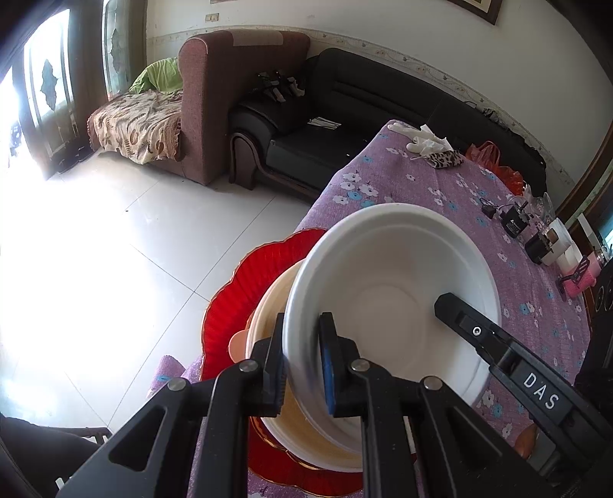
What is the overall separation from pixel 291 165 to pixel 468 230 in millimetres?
943

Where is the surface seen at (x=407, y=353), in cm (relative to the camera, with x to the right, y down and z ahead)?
(7.0, 6.6, 14.1)

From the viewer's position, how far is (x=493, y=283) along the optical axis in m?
0.111

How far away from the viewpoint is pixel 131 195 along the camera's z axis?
119.4cm

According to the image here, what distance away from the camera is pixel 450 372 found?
0.398 ft

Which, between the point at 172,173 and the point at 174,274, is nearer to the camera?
the point at 174,274

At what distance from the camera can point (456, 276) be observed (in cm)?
12.9

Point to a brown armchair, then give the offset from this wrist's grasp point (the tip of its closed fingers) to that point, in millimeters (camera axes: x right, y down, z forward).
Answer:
(237, 95), offset (-355, -875, 841)

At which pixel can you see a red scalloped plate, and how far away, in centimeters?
(237,306), 14.7 centimeters

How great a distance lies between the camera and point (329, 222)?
0.275 metres

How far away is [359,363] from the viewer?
78 mm

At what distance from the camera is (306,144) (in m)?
1.064

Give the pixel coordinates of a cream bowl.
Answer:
(268,306)

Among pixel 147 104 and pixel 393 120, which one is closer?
pixel 393 120

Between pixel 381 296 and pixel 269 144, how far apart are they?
1.134 meters

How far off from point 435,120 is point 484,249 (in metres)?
1.193

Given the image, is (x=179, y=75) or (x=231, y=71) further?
(x=179, y=75)

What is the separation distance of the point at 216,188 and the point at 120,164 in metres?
0.977

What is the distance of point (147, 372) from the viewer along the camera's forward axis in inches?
28.55

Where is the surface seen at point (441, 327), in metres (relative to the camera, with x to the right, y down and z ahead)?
(0.094, 0.048, 0.139)
